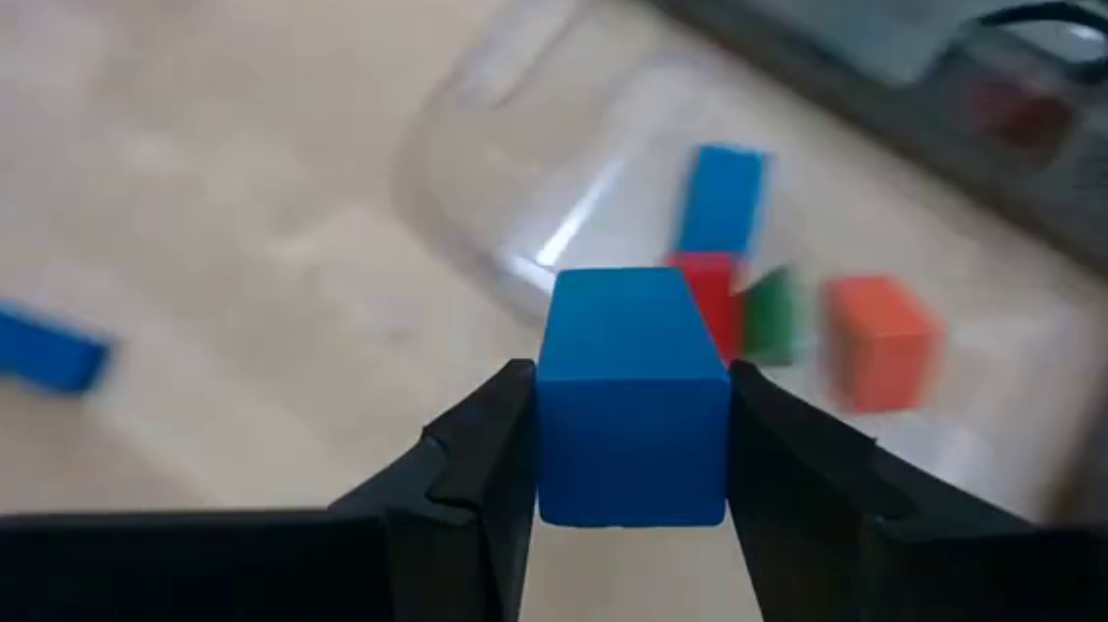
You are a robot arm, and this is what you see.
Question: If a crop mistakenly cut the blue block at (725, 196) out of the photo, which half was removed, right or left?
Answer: right

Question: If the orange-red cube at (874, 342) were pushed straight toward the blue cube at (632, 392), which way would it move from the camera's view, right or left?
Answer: left

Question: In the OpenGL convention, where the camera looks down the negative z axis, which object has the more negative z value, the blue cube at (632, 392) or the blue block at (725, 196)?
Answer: the blue block

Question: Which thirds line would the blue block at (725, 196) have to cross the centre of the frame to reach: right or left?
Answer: left

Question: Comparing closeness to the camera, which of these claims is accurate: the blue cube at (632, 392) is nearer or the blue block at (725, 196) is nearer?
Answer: the blue cube is nearer

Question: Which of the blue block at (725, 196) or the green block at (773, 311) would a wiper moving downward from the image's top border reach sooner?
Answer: the blue block

